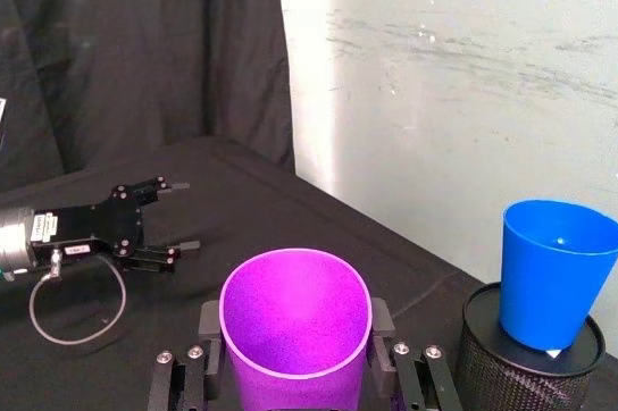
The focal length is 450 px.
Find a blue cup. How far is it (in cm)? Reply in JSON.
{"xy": [541, 268], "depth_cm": 25.5}
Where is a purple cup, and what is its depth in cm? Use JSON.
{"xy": [297, 313], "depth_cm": 17.6}
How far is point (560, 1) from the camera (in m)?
0.581
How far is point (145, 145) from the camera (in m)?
0.896
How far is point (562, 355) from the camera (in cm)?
27.9
